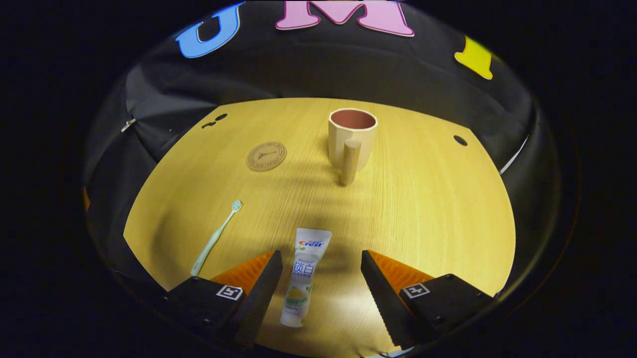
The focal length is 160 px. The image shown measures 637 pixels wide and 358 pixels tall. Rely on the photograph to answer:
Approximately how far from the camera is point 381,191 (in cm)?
25.5

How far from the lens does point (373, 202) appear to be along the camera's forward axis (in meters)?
0.244

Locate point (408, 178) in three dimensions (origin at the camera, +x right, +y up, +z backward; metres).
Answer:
(0.166, 0.010, -0.267)

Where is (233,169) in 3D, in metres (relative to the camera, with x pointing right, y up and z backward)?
(-0.185, 0.034, -0.310)

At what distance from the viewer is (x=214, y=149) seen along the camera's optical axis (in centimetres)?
36.4

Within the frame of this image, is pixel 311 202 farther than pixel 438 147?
No

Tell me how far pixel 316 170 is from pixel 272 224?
13.4cm

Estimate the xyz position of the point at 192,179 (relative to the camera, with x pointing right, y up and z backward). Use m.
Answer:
(-0.311, 0.010, -0.302)

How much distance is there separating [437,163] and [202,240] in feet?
1.657

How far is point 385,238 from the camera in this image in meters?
0.206

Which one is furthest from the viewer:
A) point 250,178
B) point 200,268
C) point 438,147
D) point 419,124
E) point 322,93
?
point 322,93

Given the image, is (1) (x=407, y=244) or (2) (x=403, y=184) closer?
(1) (x=407, y=244)

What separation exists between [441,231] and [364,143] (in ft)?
0.699

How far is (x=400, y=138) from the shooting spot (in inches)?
13.37

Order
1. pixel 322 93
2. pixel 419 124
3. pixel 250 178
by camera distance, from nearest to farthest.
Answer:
pixel 250 178 < pixel 419 124 < pixel 322 93

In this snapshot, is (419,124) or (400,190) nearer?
(400,190)

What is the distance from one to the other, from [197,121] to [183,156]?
0.367 metres

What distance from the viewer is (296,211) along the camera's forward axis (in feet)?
0.798

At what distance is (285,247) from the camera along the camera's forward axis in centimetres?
20.7

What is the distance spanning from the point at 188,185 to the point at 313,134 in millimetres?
337

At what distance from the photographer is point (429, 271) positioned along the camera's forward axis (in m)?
0.161

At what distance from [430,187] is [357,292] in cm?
24.1

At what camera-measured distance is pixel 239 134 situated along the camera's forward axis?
393 mm
